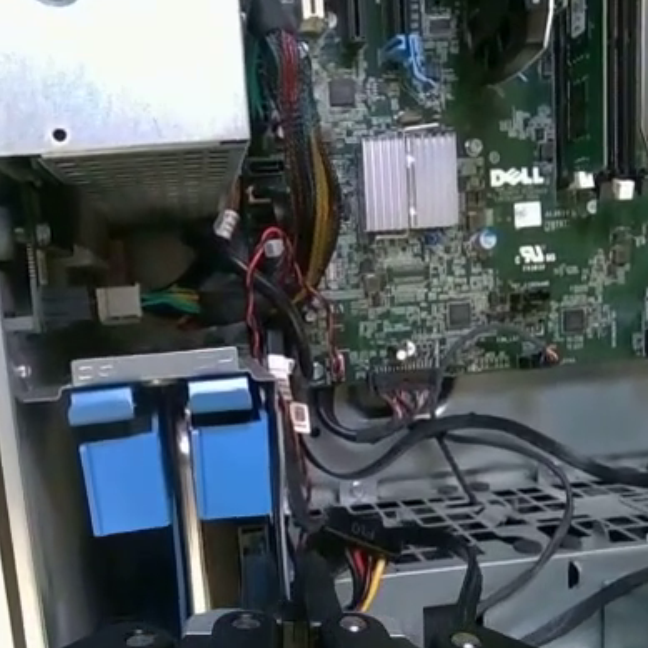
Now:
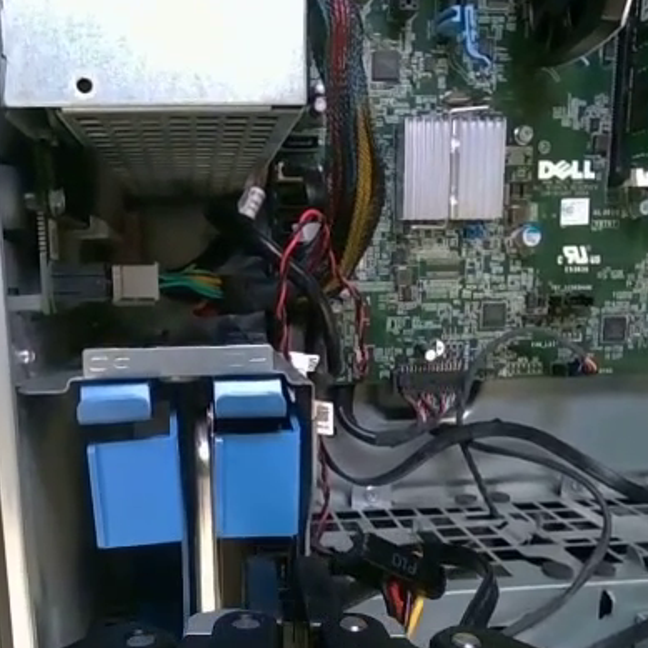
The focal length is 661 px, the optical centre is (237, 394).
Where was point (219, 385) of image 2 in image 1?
[192, 385]
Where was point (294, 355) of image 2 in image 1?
[271, 360]
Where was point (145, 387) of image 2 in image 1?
[128, 390]
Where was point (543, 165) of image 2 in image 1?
[495, 174]
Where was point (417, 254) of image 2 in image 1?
[383, 262]
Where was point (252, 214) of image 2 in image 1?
[227, 234]
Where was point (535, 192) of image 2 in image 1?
[489, 199]
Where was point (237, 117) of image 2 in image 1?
[193, 152]
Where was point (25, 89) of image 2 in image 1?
[10, 140]
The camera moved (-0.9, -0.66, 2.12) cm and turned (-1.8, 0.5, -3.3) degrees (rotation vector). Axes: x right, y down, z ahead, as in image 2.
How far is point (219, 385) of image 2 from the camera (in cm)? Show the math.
In image 1: (192, 385)
Lens distortion: small
With the camera's turn undone = (192, 385) rotated by (1.8, -0.5, 3.3) degrees = (187, 361)
Shift in x = 187 - 219 = -32 px
Pixels from centre = 187 - 237 = -50 px
Depth = (focal length · move right - pixels from centre · move ahead) / shift = (661 · (-0.9) - (-50) · 2.12) / (-32) = (-594.9 - (-106)) / (-32) = -488.9 / (-32) = 15.3 cm
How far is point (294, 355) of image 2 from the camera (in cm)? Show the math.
In image 1: (271, 360)
Lens distortion: small
With the camera's turn undone = (271, 360) rotated by (1.8, -0.5, 3.3) degrees = (268, 341)
Shift in x = 268 - 294 = -26 px
Pixels from centre = 268 - 237 = 31 px
Depth = (focal length · move right - pixels from centre · move ahead) / shift = (661 · (-0.9) - 31 · 2.12) / (-26) = (-594.9 - 65.72) / (-26) = -660.62 / (-26) = 25.4 cm
